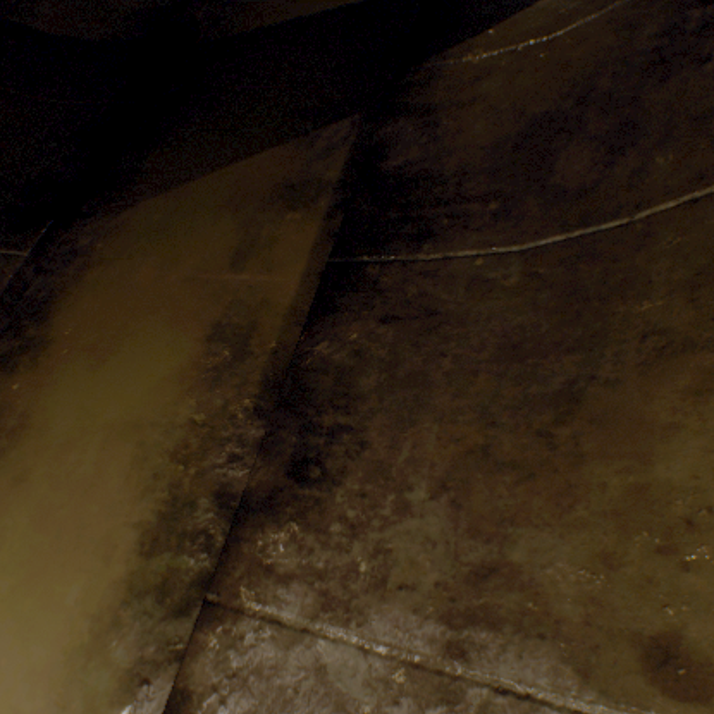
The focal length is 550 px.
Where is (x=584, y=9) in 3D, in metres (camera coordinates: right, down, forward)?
(0.96, -1.49, 2.43)

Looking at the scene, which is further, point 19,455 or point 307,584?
point 19,455

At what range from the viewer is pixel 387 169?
2343 mm

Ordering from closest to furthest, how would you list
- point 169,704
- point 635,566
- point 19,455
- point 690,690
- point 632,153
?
1. point 690,690
2. point 635,566
3. point 169,704
4. point 632,153
5. point 19,455

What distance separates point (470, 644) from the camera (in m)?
1.25

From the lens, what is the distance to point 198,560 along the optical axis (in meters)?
1.71

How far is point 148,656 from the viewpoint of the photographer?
5.20ft

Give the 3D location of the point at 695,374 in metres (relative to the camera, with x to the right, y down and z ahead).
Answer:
(0.74, 0.04, 1.28)

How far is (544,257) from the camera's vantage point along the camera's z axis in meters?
1.77

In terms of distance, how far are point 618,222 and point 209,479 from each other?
1.52 metres

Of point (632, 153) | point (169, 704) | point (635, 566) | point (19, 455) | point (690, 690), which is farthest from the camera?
point (19, 455)

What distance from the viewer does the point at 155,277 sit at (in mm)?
2516

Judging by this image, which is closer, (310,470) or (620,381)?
(620,381)

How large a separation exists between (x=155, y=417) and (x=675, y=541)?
1.68m

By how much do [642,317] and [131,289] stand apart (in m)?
2.08

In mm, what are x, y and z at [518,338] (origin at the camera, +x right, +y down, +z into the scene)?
(463, -56, 1650)

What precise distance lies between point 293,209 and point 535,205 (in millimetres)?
1119

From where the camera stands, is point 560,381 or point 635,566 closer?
point 635,566

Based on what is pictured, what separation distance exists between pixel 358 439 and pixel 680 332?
2.85 ft

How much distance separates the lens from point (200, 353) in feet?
7.19

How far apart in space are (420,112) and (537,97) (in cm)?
50

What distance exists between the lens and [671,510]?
1.17 m

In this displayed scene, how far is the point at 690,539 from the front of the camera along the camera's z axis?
3.67 ft
